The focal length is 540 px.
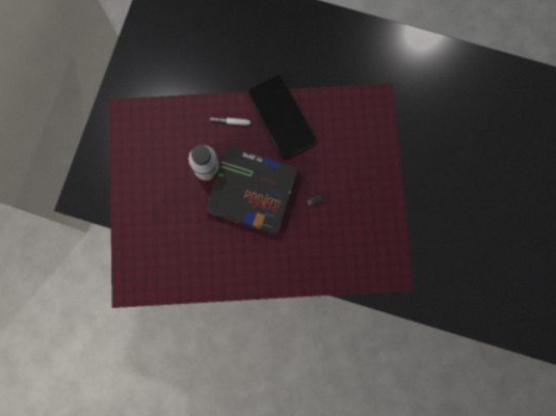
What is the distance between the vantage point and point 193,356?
1.63 meters

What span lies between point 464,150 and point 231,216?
0.42 meters

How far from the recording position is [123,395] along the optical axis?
5.274ft

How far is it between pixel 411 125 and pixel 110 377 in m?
1.18

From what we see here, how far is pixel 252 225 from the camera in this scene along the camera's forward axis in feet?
2.95

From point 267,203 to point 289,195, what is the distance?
39 mm

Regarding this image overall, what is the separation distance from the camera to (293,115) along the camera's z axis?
946mm

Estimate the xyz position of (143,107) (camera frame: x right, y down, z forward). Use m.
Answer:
(-0.237, -0.178, 0.949)

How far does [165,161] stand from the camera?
935mm

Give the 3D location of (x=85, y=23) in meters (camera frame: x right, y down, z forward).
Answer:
(-0.450, -0.433, 1.253)

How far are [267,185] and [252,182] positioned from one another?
27mm

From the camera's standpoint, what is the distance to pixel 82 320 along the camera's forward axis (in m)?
1.64

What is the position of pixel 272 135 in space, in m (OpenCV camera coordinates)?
(-0.009, -0.126, 0.940)

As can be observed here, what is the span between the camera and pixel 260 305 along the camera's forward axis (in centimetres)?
166.1

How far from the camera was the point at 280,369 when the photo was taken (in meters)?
1.63

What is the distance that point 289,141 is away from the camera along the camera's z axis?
939 millimetres

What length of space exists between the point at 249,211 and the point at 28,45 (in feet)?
1.85

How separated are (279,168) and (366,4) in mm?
1140
